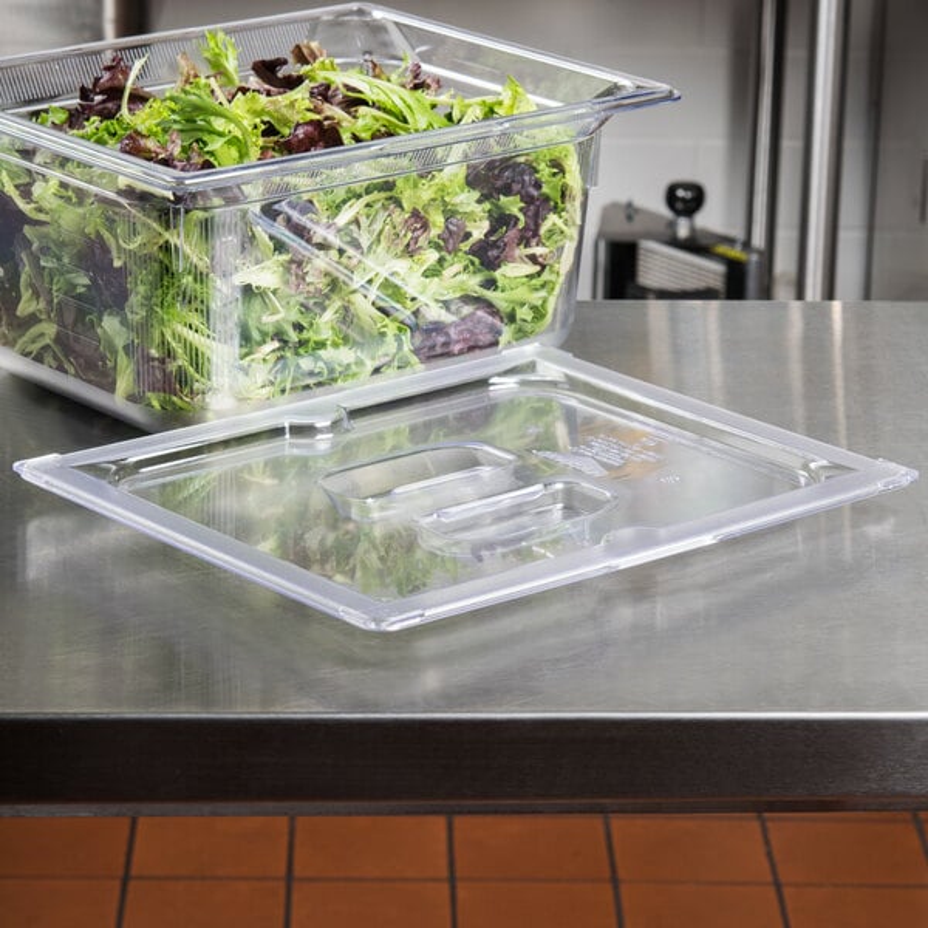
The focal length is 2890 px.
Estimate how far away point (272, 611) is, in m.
1.103
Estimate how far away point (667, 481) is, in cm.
116.9
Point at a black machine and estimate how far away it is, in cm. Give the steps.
Position in the image: (673, 254)
Edges: (596, 242), (763, 271)
Apparent size = √((763 − 596)² + (271 − 242)²) = 169 px
Actual size ≈ 13.0 cm
Depth = focal length × actual size / apparent size = 2890 × 13.0 / 169 = 222.3 cm
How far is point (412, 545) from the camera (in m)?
1.122
